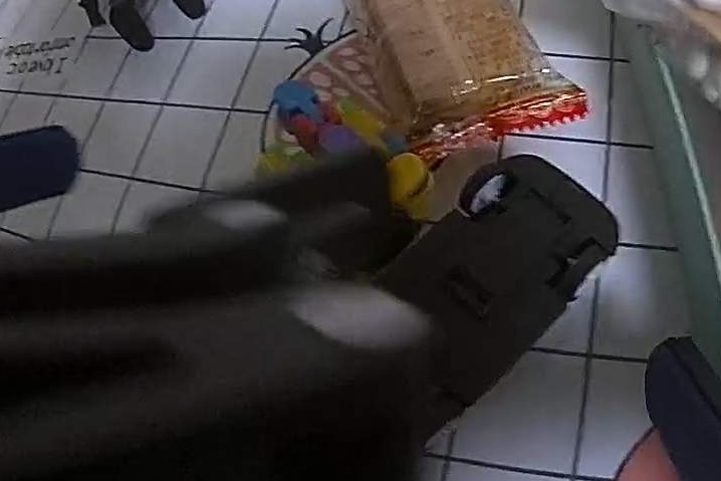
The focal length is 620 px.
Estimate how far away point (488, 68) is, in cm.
15.4
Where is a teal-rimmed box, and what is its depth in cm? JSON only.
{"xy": [680, 144], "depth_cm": 12.9}
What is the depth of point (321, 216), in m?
0.079
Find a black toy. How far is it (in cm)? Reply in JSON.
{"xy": [521, 254], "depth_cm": 12.7}
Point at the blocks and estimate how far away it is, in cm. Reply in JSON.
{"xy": [337, 123], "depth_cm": 13.8}
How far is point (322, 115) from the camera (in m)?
0.139
